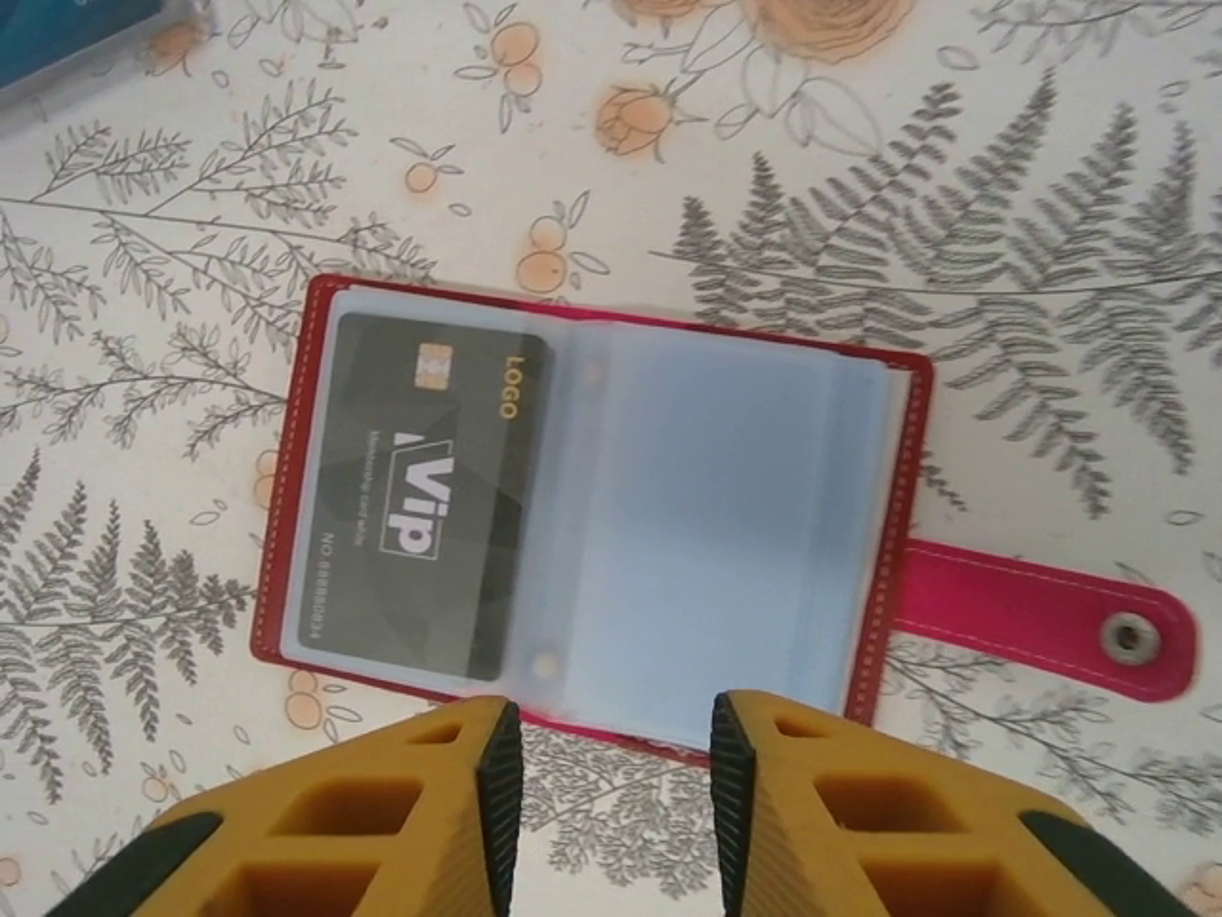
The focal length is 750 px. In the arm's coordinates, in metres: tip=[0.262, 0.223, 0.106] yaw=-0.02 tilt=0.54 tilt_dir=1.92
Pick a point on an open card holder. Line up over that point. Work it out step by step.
Open card holder: at (764, 535)
Going straight down, the gripper lands at: (694, 617)
Gap right in the image ≈ 0.017 m
Gap up in the image ≈ 0.019 m
Image right, in the arm's axes = (cos(yaw), sin(yaw)) = (cos(-0.02), sin(-0.02)) = (1.000, -0.020)
Image up, in the arm's axes = (-sin(yaw), cos(yaw)) = (0.020, 1.000)
Move = gap right × image right + gap up × image up = 0.017 × (1.000, -0.020) + 0.019 × (0.020, 1.000) = (0.017, 0.019) m
Goal = tip + move = (0.262, 0.223) + (0.017, 0.019) = (0.279, 0.242) m
Distance to move = √(0.017² + 0.019²) = 0.025 m
Lined up already (within 0.02 m)? 0.025 ≥ 0.02, so no
